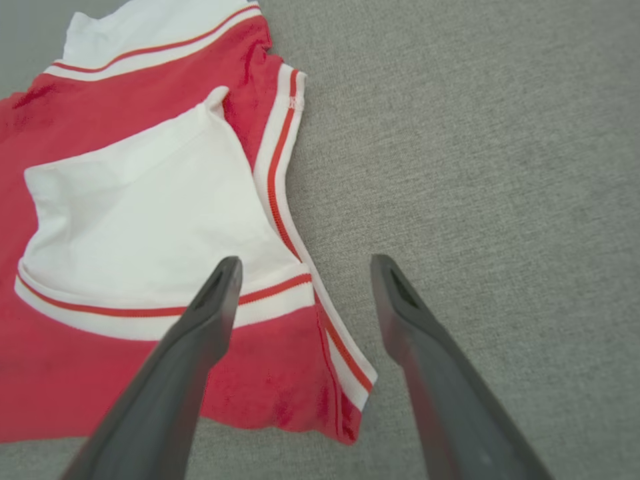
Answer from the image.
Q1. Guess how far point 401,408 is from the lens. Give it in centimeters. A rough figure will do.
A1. 13 cm

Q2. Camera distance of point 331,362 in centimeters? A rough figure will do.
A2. 13 cm

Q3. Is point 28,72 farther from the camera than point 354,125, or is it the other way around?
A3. point 28,72

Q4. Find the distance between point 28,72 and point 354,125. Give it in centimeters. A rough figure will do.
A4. 28 cm

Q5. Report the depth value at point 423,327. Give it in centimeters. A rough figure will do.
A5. 8 cm

